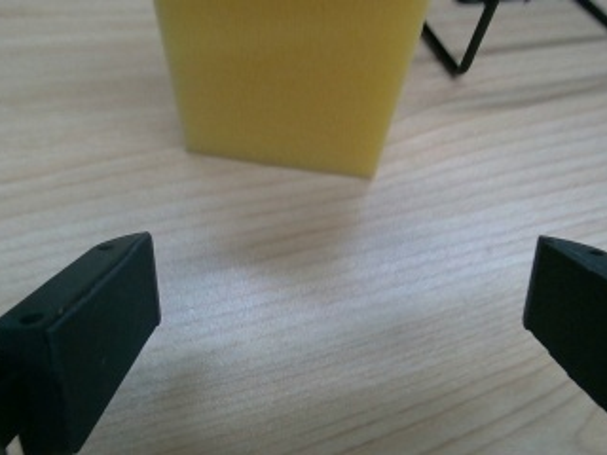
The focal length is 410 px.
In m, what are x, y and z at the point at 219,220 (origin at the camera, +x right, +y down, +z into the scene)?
(-0.028, -0.002, 0.135)

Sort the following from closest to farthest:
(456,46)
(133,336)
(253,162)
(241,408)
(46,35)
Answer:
(133,336), (241,408), (253,162), (46,35), (456,46)

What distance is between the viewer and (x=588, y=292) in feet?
0.249

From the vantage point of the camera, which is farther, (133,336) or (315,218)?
(315,218)

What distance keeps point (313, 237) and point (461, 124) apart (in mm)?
85

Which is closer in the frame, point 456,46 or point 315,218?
point 315,218

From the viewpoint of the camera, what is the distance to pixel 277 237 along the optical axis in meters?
0.134

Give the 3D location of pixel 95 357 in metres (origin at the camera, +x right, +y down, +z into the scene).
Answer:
(-0.035, 0.022, 0.068)

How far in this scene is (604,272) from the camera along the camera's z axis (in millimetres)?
74

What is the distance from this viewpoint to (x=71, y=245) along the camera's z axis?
0.413ft

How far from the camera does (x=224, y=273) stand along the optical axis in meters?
0.126

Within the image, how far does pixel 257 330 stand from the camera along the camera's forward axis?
0.386ft

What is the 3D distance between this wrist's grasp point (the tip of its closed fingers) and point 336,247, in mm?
21

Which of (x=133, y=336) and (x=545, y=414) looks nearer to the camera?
(x=133, y=336)

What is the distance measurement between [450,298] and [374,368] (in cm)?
3.4

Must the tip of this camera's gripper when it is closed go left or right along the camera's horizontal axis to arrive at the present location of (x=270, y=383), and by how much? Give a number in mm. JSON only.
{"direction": "left", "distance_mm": 18}

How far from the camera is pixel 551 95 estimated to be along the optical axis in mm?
186

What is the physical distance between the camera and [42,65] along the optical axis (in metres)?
0.167

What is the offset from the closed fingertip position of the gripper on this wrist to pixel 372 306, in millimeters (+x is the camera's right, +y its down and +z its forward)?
(12, 17, 12)

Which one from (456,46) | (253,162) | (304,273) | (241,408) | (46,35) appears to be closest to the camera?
(241,408)

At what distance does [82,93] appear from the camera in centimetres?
16.0

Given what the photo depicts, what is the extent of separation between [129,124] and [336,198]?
0.083 metres

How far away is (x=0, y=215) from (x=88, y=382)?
0.304 feet

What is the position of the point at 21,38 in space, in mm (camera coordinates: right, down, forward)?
(-122, -82, 175)

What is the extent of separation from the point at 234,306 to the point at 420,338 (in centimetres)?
5.5

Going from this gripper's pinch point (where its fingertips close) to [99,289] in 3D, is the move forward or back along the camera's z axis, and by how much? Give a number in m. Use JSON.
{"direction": "back", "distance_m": 0.043}

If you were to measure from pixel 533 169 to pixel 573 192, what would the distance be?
0.016 meters
